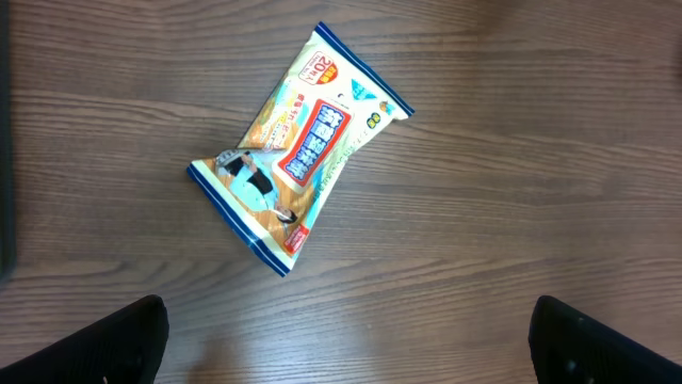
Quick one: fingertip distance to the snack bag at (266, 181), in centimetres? About 24.7cm
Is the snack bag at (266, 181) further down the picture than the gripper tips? No
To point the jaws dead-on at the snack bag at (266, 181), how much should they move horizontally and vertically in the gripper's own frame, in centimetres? Left: 7.1cm; down: 6.3cm
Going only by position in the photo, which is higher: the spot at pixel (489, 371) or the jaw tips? The jaw tips
